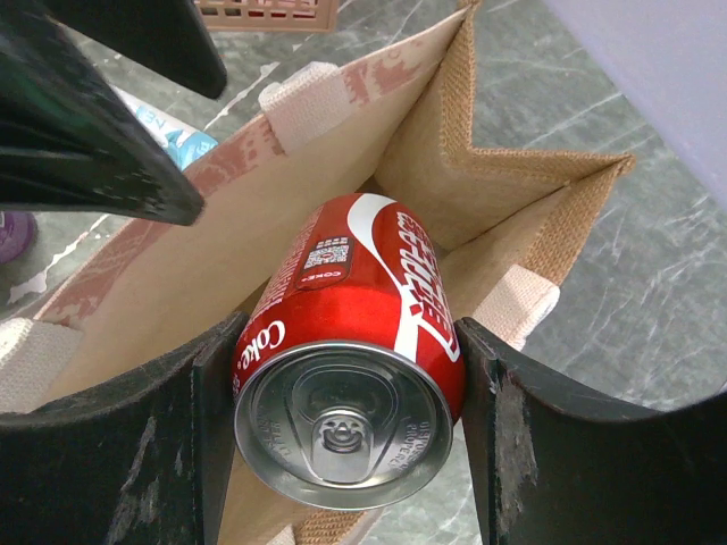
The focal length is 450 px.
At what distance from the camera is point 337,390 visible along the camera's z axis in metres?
0.107

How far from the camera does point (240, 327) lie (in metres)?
0.130

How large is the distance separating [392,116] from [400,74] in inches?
1.32

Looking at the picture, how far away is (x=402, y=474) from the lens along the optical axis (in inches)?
4.56

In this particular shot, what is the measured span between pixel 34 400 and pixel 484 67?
47.9 cm

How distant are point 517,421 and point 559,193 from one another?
16.5 centimetres

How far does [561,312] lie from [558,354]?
45 millimetres

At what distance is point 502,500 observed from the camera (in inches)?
3.61

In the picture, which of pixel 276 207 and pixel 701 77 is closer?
pixel 276 207

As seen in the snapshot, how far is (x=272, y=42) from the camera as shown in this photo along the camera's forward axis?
438 millimetres

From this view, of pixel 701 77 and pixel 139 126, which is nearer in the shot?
pixel 139 126

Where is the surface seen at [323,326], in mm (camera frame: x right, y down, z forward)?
(-11, 13, 104)

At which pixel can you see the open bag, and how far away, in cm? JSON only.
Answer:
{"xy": [500, 193], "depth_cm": 23.4}

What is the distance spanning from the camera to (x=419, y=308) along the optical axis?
0.114 metres

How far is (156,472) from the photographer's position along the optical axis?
0.077 metres

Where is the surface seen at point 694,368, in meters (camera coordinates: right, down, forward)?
(0.373, 0.115, 0.510)

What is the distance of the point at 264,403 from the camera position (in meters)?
0.106

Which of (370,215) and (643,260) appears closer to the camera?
(370,215)
